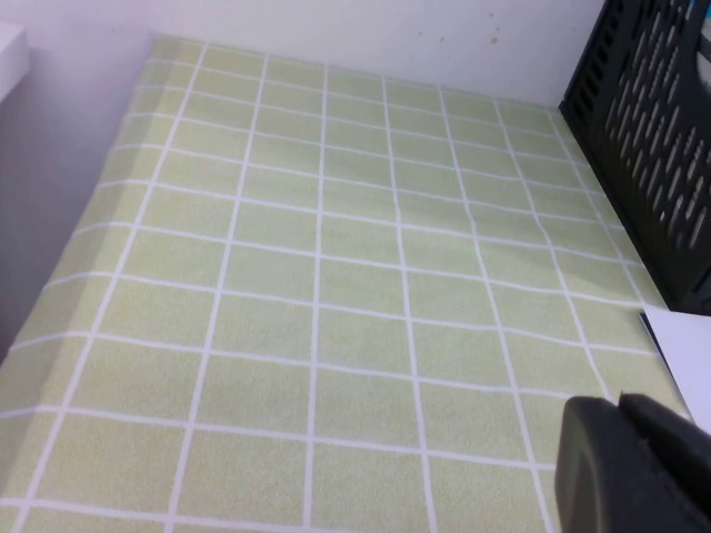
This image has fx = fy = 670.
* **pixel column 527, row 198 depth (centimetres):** 46.8
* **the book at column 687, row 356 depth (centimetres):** 36.9
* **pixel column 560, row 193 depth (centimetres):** 48.2
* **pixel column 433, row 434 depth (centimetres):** 29.2
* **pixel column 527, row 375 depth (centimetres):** 33.3
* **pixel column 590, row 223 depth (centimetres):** 45.8
